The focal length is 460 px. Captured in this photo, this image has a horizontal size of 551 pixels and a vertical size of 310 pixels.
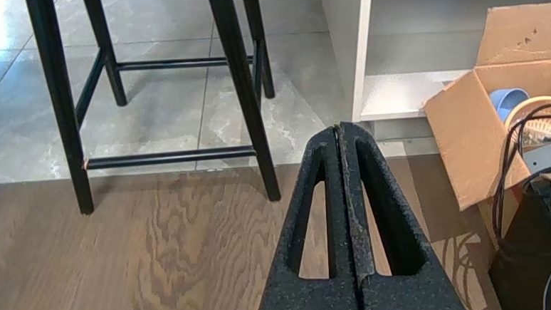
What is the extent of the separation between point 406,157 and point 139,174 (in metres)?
0.63

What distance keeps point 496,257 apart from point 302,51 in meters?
0.87

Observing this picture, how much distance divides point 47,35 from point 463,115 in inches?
29.75

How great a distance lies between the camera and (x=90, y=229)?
3.211 feet

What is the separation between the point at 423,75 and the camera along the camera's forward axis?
108.9 centimetres

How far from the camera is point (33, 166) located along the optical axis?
112.6 centimetres

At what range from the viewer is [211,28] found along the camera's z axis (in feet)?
5.18

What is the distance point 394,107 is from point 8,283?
2.819ft

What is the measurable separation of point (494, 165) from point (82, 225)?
82.6cm

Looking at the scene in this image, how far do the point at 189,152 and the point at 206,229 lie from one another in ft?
0.54

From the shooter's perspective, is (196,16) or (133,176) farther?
(196,16)

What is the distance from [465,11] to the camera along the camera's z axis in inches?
47.56

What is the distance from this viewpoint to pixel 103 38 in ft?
3.66

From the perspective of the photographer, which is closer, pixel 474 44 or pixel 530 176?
pixel 530 176

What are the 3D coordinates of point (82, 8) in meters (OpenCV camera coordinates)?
(-0.717, -0.547, 1.732)

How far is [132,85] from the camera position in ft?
4.44

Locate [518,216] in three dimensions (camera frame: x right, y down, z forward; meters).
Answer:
(0.397, 0.100, 0.719)

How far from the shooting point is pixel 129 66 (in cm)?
117.8

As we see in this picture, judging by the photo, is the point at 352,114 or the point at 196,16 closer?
the point at 352,114

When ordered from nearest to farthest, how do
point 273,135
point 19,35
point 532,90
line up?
point 532,90 → point 273,135 → point 19,35

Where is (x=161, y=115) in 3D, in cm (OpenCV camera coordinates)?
(-30.5, -10.8, 124.4)

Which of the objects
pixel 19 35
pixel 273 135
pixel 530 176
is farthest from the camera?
pixel 19 35

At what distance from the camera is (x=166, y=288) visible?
0.86 m
